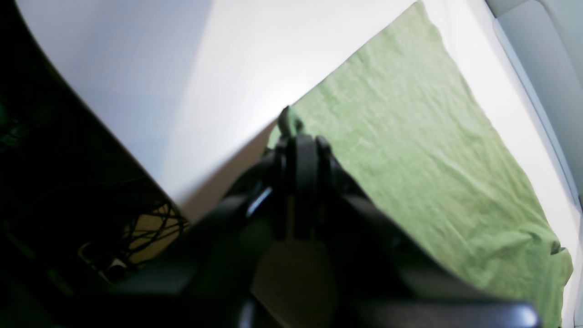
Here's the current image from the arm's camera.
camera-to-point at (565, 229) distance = 51 cm.
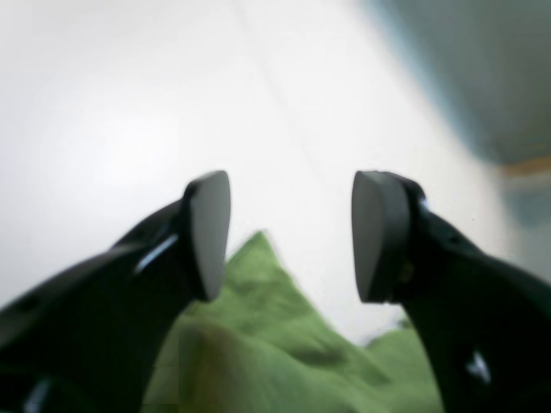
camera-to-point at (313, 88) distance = 33 cm.
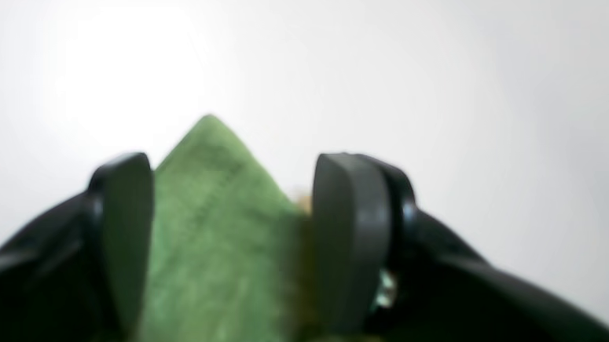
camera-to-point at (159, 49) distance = 12 cm.
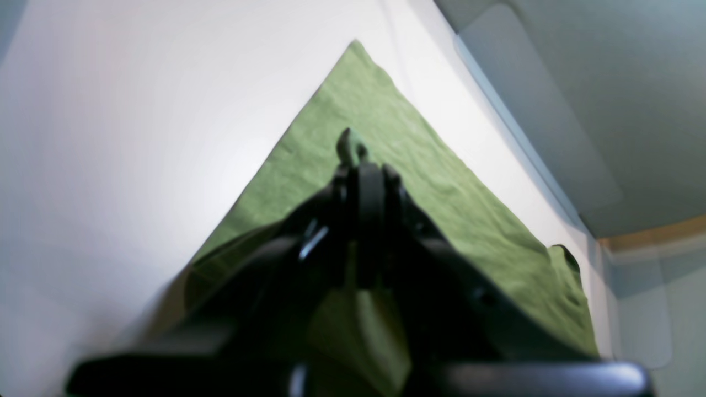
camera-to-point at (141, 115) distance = 21 cm.
